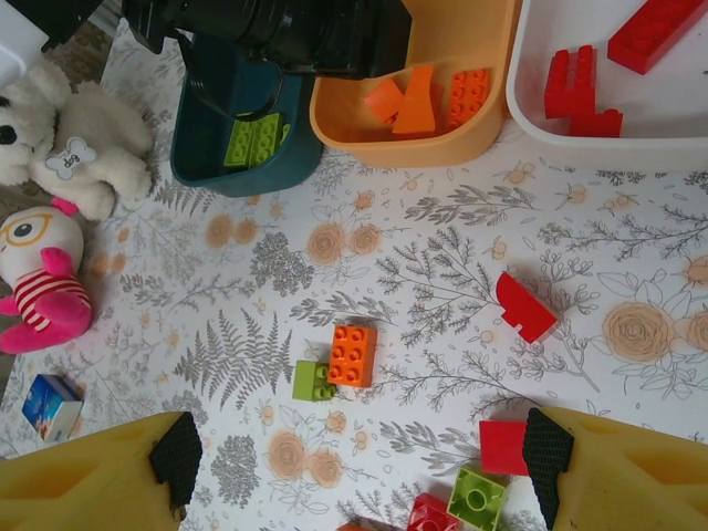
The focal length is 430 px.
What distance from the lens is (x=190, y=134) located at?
47.6 cm

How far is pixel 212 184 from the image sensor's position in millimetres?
422

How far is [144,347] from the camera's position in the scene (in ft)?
1.636

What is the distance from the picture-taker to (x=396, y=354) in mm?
355

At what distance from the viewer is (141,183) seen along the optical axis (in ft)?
1.811

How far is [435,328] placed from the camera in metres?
0.346

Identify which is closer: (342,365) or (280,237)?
(342,365)

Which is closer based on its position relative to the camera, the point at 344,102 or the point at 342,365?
the point at 342,365

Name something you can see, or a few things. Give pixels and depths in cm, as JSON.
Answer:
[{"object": "white tub", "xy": [652, 112], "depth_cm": 30.7}]

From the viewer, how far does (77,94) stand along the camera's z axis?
52.2cm

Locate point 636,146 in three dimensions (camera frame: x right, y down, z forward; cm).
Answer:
(16.3, -6.9, 24.9)

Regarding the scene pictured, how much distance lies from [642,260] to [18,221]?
682 mm

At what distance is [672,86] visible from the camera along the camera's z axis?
1.002ft

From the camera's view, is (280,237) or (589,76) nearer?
(589,76)

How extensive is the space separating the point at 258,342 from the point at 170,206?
23.4cm

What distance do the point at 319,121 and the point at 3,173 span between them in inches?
15.14

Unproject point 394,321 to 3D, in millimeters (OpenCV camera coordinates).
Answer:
(31, 47, 363)

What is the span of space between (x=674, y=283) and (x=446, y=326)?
0.155 metres
